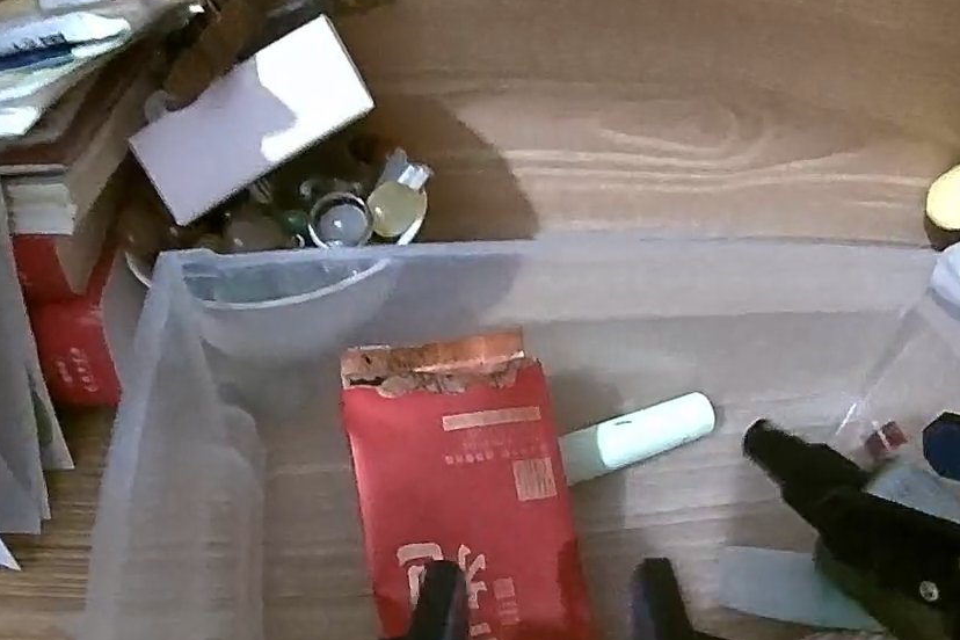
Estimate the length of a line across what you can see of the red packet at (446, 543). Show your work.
True size: about 5.4 cm
Opposite edges: (368, 560), (571, 518)
Apparent size = sqrt((571 - 368)^2 + (560 - 518)^2) = 207 px
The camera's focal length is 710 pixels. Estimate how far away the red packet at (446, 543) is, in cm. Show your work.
Distance = focal length * true size / apparent size = 710 * 5.4 / 207 = 18.5 cm
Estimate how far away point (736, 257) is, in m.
0.21
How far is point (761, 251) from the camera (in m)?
0.21
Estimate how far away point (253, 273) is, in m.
0.18
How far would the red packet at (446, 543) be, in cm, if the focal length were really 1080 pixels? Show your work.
Distance = focal length * true size / apparent size = 1080 * 5.4 / 207 = 28.2 cm
